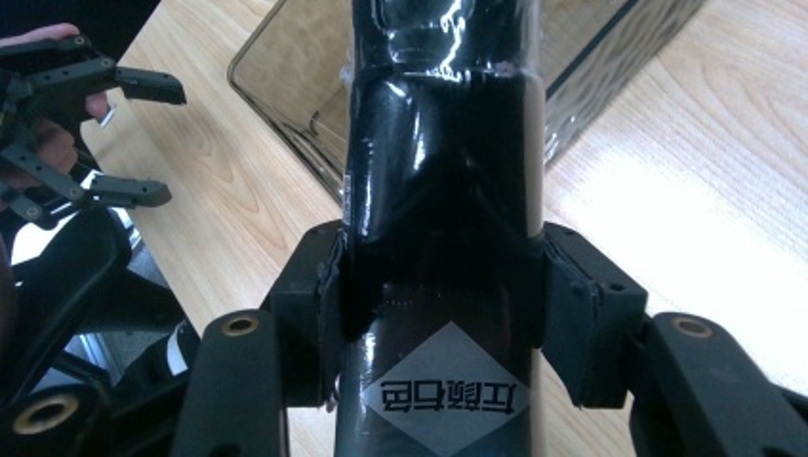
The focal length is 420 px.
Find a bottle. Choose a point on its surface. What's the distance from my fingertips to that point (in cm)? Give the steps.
Where the fingertips would meet: at (436, 252), depth ≈ 11.2 cm
Bottle: at (444, 320), depth ≈ 7.8 cm
Ahead = object depth - fingertip depth = 7.8 - 11.2 = -3.4 cm
Right of the fingertips ≈ -0.1 cm
Down from the fingertips ≈ 1.1 cm
Straight-line distance = √(ahead² + right² + down²) = √((-3.4)² + (-0.1)² + 1.1²) = 3.6 cm
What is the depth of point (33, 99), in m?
0.250
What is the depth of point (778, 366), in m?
0.175
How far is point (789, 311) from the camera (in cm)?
17.7
